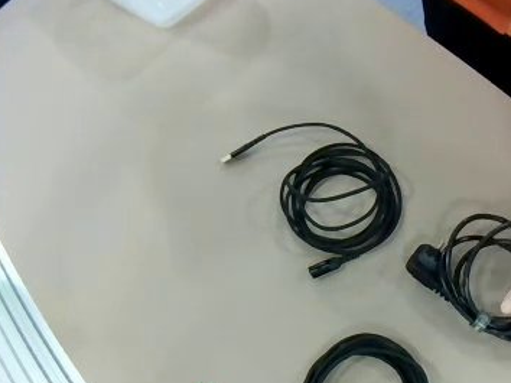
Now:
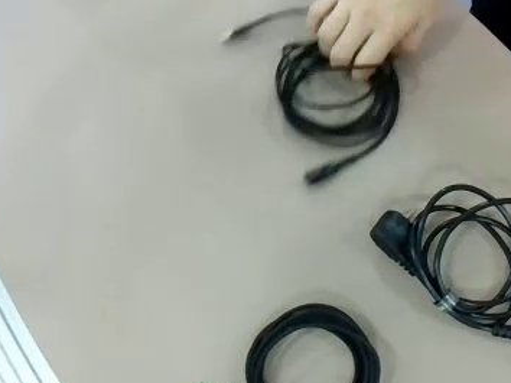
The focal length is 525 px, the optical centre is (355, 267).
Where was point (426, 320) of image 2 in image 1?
[464, 343]
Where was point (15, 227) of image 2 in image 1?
[66, 285]
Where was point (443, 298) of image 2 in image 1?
[477, 318]
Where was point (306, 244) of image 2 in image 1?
[349, 283]
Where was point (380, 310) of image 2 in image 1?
[421, 335]
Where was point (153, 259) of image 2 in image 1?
[206, 306]
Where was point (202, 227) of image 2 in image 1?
[251, 274]
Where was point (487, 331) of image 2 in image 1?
out of view
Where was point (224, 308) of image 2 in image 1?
[277, 346]
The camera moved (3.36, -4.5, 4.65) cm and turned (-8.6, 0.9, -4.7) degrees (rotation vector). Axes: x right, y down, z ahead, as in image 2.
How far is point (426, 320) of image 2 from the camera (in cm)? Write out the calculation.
In image 1: (464, 343)
Lens distortion: small
With the camera's turn undone = (464, 343) rotated by (8.6, -0.9, 4.7) degrees = (451, 272)
Parallax in y = 272 − 320 = -48 px
Pixels from centre = 272 − 267 = 5 px
Depth = (focal length × move down − pixels from centre × move ahead) ÷ parallax = (525 × (-4.5) − 5 × 4.65) ÷ (-48) = (-2362.5 − 23.25) ÷ (-48) = -2385.75 ÷ (-48) = 49.7 cm
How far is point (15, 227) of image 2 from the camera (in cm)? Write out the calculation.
In image 1: (66, 285)
Lens distortion: too large to triangulate
Depth by eye ≈ 50.7 cm
